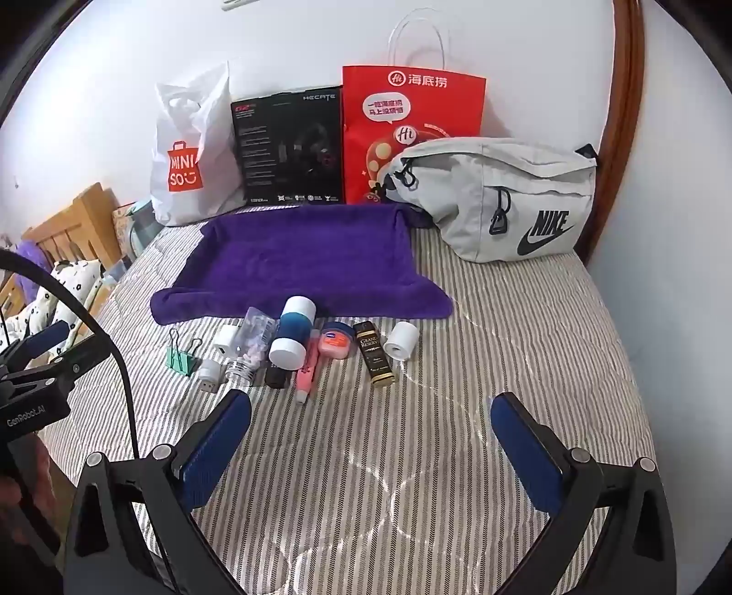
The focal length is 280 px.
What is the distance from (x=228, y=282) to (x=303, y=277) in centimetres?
11.6

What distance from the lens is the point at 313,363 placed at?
281 millimetres

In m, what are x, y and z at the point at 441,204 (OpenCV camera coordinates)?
(0.098, -0.152, 0.372)

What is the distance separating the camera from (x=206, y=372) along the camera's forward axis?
0.257m

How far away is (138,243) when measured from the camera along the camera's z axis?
19.92 inches

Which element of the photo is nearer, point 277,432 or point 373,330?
point 277,432

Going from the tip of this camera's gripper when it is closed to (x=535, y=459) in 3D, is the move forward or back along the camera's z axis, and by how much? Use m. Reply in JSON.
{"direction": "back", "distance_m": 0.063}

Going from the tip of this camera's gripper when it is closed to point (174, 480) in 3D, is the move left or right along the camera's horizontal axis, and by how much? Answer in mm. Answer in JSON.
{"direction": "left", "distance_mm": 54}

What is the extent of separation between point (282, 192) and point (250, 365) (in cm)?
38.1

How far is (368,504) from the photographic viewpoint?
0.198m

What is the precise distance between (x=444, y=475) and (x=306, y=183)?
0.514 metres

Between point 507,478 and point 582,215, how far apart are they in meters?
0.439

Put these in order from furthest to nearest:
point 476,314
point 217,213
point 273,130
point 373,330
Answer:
1. point 217,213
2. point 273,130
3. point 476,314
4. point 373,330

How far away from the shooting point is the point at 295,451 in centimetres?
22.8

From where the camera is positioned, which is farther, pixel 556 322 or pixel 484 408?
pixel 556 322

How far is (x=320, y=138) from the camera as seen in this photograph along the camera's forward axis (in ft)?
1.380

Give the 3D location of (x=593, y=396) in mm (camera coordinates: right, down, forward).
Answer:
(271, 104, 254)

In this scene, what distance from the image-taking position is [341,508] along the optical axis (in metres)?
0.194

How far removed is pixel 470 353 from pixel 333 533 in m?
0.233

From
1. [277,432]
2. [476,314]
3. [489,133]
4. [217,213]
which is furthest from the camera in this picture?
[217,213]

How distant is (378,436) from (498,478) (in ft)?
0.402

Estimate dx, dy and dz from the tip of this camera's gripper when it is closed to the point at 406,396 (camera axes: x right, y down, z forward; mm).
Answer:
(32, 47, 139)

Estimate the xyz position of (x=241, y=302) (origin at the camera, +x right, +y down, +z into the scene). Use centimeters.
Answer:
(-15.8, -1.1, 31.4)

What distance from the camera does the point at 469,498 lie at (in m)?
0.197

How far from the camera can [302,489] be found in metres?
0.204

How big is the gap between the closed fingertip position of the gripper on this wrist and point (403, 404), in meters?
0.146

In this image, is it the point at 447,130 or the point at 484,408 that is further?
the point at 447,130
